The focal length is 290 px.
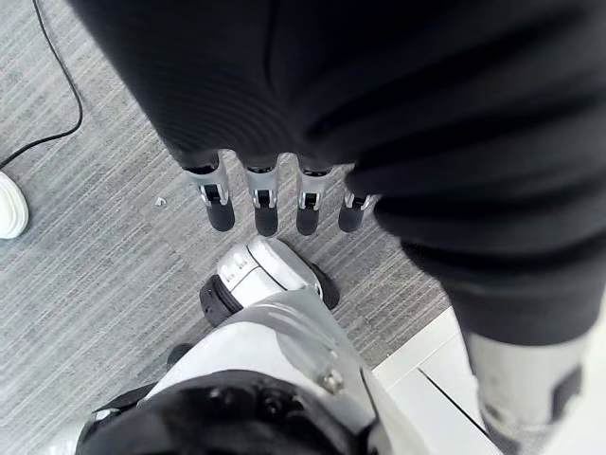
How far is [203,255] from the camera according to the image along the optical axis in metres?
0.581

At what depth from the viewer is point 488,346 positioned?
0.103 metres

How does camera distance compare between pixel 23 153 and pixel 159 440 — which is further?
pixel 23 153

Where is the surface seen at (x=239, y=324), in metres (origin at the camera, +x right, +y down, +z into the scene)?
(-0.038, 0.046, 0.150)

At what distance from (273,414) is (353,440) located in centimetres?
3.2

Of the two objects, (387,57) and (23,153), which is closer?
(387,57)

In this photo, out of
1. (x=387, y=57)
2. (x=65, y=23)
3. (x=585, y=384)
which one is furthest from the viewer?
(x=65, y=23)

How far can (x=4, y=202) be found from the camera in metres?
0.583

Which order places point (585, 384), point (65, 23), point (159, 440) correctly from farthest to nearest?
point (65, 23)
point (585, 384)
point (159, 440)

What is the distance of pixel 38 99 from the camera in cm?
57.5

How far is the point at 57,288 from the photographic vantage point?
0.603 metres

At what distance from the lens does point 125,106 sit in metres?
0.556

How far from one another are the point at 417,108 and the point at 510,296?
5.2cm

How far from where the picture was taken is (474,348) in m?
0.108

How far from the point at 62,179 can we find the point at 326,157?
72.2 cm

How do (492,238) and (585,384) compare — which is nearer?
(492,238)

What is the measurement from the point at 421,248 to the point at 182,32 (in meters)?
0.075

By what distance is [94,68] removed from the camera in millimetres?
554

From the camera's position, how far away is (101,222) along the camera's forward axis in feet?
1.943

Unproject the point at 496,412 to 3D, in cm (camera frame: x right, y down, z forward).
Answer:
(7.9, 7.5, 12.3)

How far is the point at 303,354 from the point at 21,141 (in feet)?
2.547

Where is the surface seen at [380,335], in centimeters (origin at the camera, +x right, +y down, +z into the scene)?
(14.1, 20.4, 59.4)
